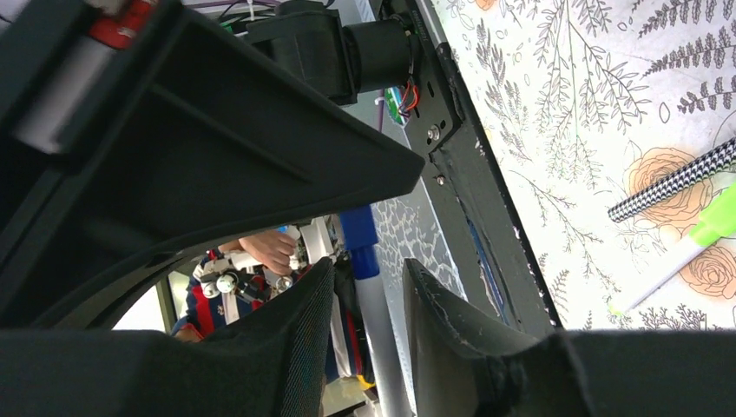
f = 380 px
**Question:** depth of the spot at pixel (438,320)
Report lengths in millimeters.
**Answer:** about 79 millimeters

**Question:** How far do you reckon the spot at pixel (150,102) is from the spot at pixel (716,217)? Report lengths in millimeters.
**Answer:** about 209 millimeters

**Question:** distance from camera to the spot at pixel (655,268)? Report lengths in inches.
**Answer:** about 7.6 inches

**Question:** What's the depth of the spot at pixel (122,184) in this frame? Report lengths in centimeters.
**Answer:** about 9.5 centimeters

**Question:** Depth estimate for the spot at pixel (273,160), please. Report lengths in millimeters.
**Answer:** about 110 millimeters

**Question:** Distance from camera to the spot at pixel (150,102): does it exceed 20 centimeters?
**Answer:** nope

